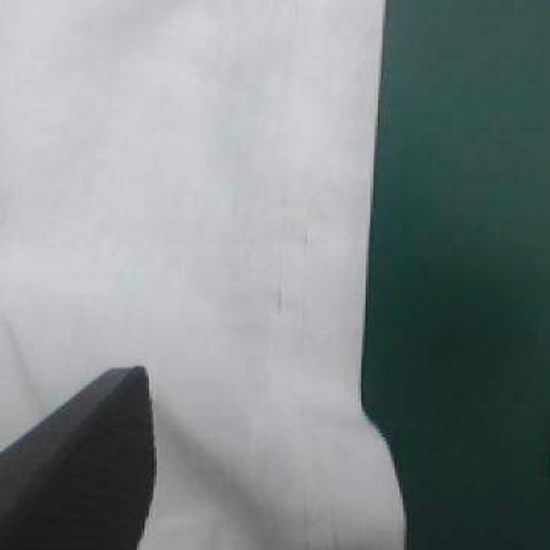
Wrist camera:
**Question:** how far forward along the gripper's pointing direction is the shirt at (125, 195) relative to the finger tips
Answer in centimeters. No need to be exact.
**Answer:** 7 cm

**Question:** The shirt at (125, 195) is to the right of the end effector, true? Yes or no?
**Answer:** no

